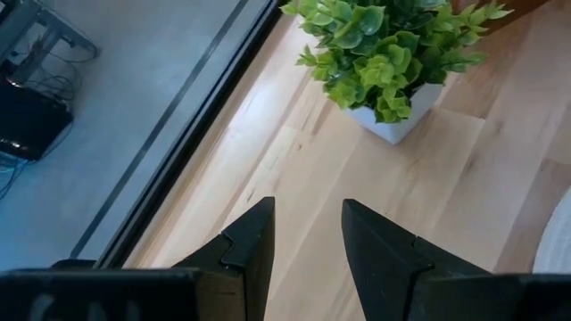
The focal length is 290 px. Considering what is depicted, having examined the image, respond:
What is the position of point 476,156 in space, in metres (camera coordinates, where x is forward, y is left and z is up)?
(0.233, -0.154, 0.005)

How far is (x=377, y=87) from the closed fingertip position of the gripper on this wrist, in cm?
11.9

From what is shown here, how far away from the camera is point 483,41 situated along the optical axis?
0.267 m

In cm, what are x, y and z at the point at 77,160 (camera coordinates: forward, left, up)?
(188.8, 138.8, 1.3)

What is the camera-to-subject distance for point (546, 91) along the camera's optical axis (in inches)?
9.03

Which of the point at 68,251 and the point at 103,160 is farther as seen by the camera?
the point at 103,160

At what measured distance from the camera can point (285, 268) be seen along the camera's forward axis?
264mm

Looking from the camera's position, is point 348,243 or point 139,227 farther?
point 139,227

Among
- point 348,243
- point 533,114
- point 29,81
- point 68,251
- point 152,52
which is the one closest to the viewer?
point 348,243

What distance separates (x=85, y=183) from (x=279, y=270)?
1966 millimetres

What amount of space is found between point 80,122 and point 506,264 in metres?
2.486

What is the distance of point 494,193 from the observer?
218mm

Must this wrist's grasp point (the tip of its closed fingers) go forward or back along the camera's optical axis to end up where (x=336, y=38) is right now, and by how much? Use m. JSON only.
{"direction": "forward", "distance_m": 0.051}

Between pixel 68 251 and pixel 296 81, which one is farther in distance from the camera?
pixel 68 251

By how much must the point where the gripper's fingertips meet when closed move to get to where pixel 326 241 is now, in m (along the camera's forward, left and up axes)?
(0.149, -0.024, -0.051)

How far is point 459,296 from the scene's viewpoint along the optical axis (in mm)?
46

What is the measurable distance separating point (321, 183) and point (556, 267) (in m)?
0.178

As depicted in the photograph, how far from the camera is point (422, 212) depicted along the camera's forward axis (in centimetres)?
23.4

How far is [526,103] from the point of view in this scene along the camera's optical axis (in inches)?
9.13

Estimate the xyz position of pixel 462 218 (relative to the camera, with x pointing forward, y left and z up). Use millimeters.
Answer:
(220, -135, -43)

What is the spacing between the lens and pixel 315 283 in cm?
24.8

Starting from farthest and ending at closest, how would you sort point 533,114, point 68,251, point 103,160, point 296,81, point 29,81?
point 29,81 > point 103,160 > point 68,251 > point 296,81 > point 533,114

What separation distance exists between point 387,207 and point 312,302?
103mm

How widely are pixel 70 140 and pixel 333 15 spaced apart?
2.424 metres

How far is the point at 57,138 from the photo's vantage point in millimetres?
2056

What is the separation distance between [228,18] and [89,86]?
1.247m

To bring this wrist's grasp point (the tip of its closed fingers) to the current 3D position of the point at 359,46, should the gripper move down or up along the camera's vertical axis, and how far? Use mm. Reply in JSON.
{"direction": "up", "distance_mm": 87}
